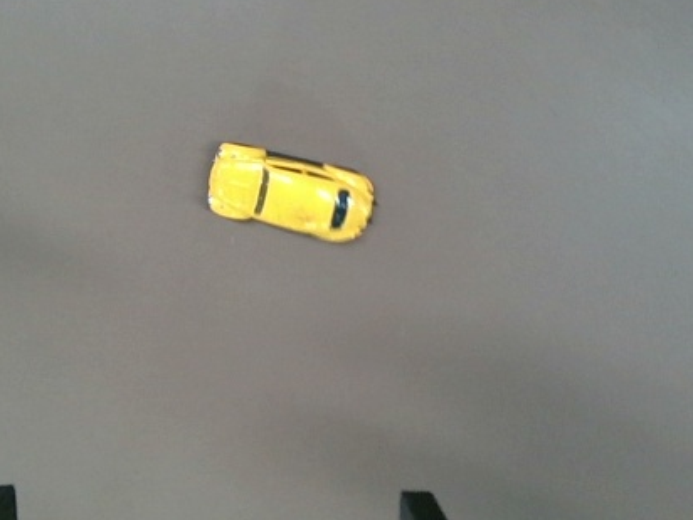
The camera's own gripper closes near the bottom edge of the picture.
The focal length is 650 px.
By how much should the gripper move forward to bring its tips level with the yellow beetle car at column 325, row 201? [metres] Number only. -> 0.246
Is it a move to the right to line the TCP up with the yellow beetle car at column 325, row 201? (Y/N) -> Y
